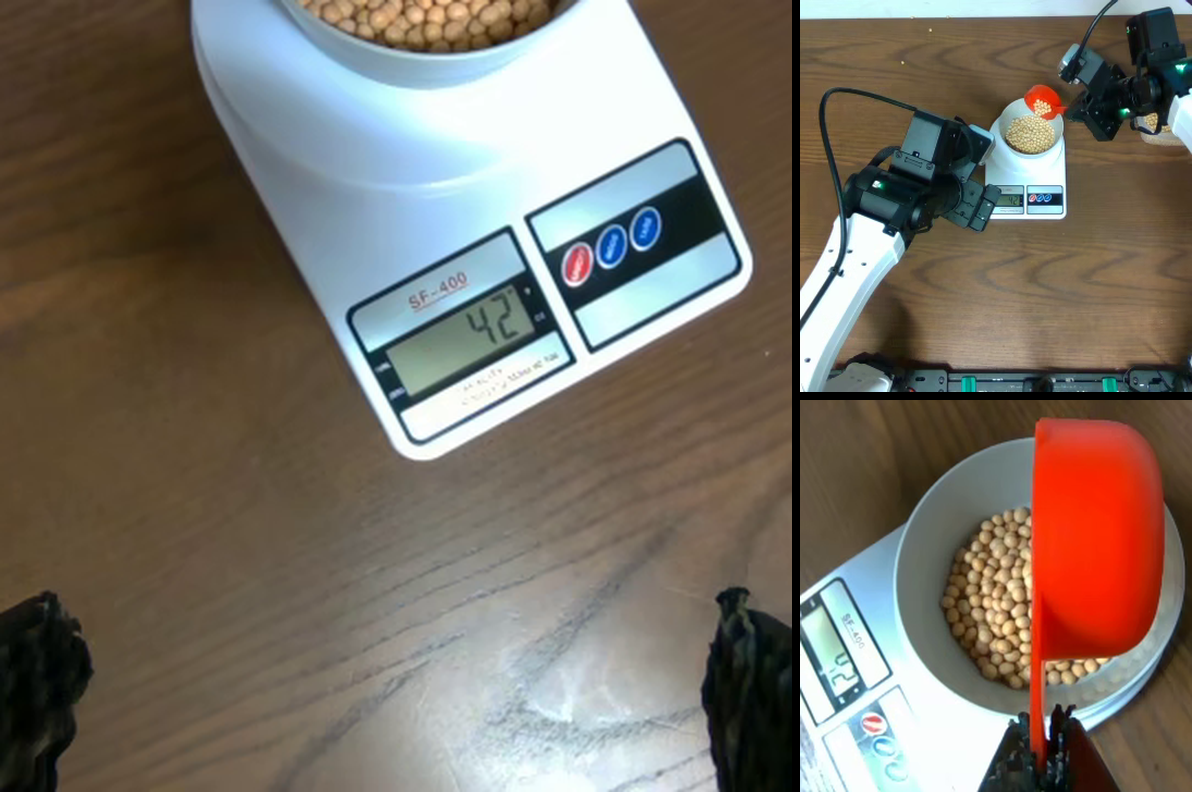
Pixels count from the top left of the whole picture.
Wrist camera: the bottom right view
Q1. Can you tell how far the bowl at pixel (918,553) is from the camera?
1. 6.6 centimeters 2. 11.8 centimeters 3. 3.6 centimeters 4. 21.2 centimeters
A1. 4

Q2. Next: the surface at (890,748) or the surface at (1053,786), which is closer to the camera?
1. the surface at (1053,786) 2. the surface at (890,748)
A2. 1

Q3. please estimate depth for the surface at (1021,421)
1. 30.0 centimeters 2. 16.6 centimeters
A3. 1

